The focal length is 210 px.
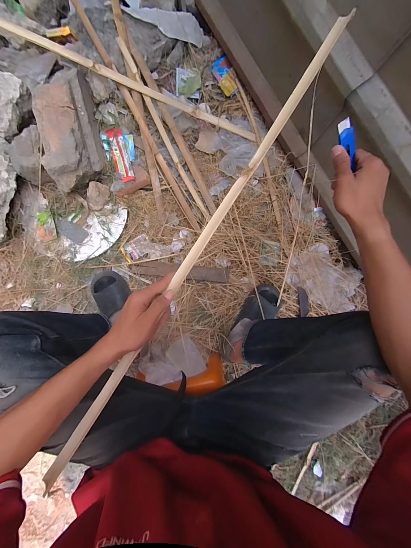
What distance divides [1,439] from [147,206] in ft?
2.283

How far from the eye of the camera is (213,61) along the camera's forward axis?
2.657 ft

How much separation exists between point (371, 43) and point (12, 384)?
0.944 meters

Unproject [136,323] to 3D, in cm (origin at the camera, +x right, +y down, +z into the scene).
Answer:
(-10.4, 7.3, 31.0)

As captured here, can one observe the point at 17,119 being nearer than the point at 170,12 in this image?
Yes

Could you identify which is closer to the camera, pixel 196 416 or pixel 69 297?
pixel 196 416

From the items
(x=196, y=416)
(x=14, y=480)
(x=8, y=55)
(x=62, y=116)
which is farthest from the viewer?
(x=8, y=55)

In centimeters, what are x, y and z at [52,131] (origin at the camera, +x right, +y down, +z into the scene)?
(-45.9, -42.8, 60.5)

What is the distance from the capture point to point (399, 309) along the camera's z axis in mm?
295

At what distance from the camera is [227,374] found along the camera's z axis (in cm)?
78.6

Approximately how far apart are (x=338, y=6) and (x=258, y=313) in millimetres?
804

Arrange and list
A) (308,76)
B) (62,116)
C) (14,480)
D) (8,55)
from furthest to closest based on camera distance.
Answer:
1. (8,55)
2. (62,116)
3. (308,76)
4. (14,480)

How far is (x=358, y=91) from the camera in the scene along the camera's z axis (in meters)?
0.513

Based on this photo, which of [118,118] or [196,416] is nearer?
[196,416]

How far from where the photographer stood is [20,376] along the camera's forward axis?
31.1 cm

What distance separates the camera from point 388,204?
618 millimetres

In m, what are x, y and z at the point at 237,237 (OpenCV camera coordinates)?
(0.118, -0.137, 0.788)

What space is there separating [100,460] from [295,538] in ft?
1.128

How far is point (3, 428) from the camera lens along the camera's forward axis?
0.874 ft

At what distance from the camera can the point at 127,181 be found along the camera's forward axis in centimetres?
72.3

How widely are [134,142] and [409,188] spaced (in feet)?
2.797

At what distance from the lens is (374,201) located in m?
0.347

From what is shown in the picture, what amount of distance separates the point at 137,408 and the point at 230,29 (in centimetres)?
119.2
